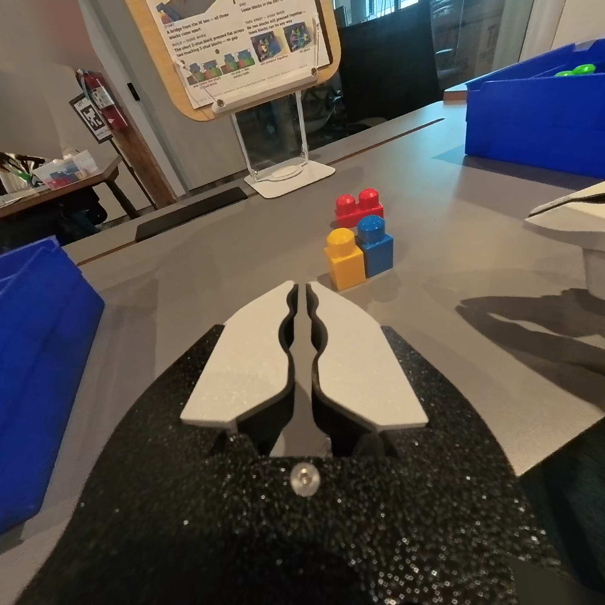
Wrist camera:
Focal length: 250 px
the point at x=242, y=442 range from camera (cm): 5.8
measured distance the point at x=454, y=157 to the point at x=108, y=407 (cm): 61.4
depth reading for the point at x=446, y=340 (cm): 19.8
